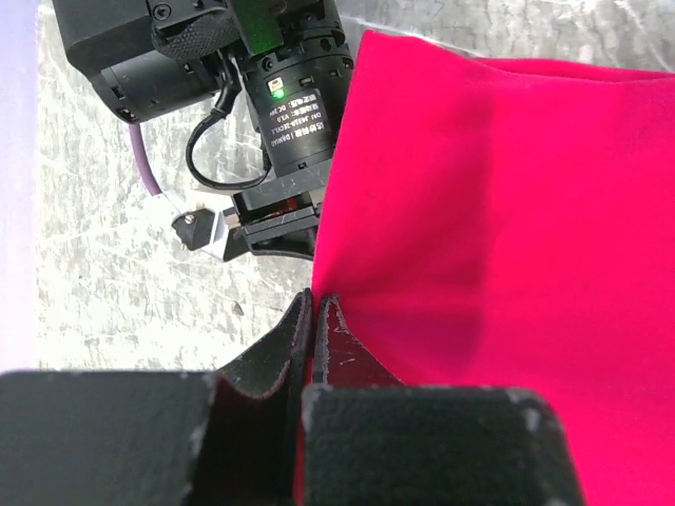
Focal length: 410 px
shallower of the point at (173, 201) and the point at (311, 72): the point at (311, 72)
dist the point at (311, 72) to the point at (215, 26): 4.5 cm
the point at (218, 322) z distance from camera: 32.0 cm
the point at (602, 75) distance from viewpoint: 18.9 cm
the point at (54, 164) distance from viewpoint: 41.9 cm
